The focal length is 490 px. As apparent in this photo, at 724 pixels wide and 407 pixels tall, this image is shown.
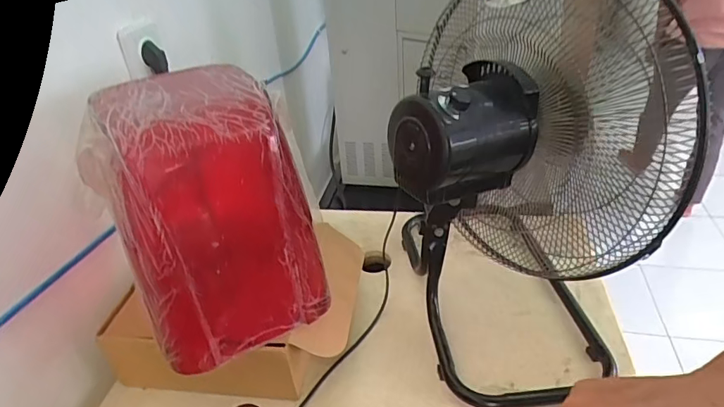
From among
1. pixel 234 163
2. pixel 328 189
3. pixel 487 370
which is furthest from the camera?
pixel 328 189

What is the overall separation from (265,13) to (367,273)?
2.185 feet

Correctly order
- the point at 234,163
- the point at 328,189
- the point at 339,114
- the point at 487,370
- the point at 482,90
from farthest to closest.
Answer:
the point at 328,189, the point at 339,114, the point at 487,370, the point at 482,90, the point at 234,163

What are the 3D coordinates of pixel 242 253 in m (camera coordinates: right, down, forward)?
(-0.127, 0.053, 0.514)

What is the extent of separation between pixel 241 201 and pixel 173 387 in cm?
32.6

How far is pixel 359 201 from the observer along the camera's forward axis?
1375 millimetres

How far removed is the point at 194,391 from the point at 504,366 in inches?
16.39

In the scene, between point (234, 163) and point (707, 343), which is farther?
point (707, 343)

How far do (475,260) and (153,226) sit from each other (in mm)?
541

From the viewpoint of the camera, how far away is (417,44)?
1.07 meters

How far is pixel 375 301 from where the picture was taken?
76.9cm

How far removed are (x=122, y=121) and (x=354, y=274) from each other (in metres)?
0.41

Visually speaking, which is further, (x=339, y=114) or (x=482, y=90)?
(x=339, y=114)

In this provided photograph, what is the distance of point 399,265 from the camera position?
831 mm

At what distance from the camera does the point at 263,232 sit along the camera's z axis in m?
0.52

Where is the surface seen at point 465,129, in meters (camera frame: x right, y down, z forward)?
(0.118, -0.084, 0.550)

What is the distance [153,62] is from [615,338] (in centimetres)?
77.7

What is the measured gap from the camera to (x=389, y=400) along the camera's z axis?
24.33 inches

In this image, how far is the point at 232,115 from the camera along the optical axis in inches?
18.68

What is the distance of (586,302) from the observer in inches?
29.21

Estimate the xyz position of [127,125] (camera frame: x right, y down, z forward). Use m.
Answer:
(-0.220, -0.073, 0.456)

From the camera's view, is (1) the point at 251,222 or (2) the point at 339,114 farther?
(2) the point at 339,114

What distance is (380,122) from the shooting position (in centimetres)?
116.2
